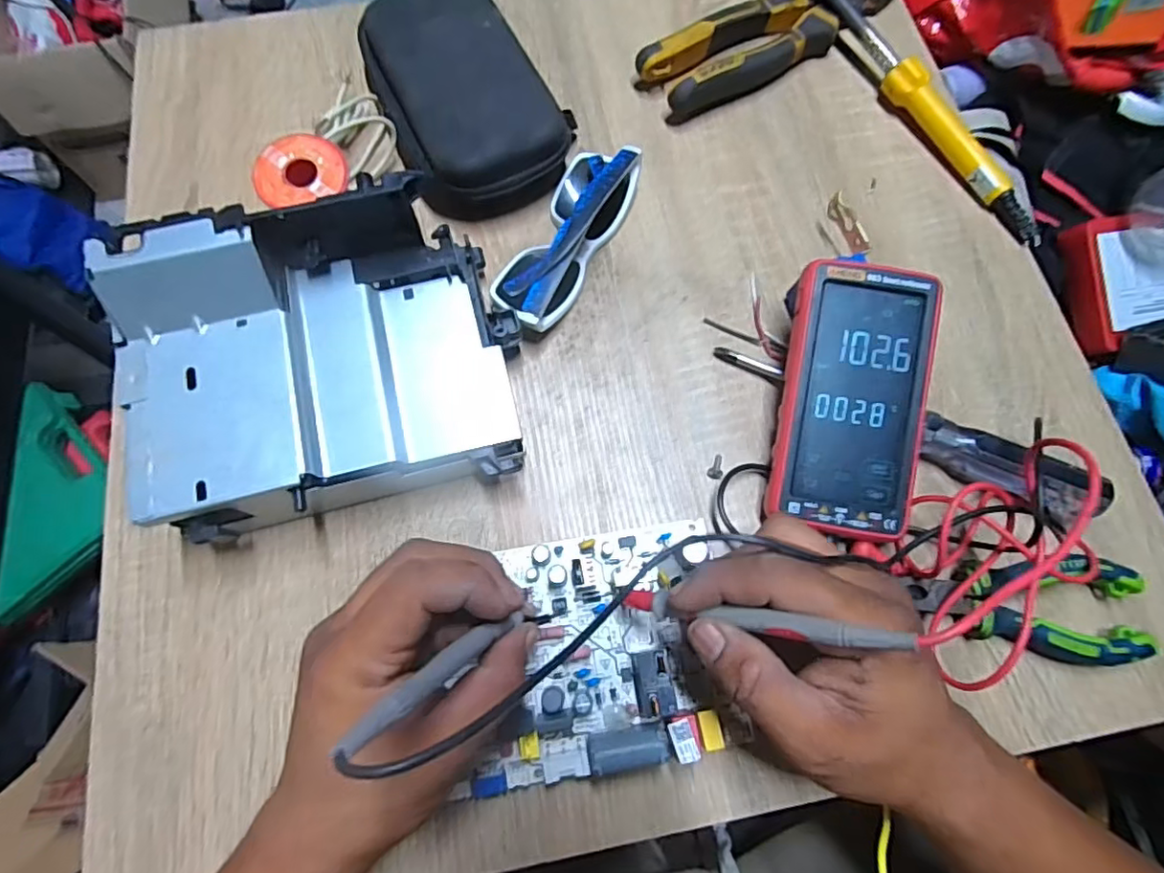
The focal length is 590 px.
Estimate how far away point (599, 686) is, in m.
0.293
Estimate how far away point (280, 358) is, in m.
0.265
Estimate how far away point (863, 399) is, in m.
0.320
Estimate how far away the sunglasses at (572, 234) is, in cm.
37.4
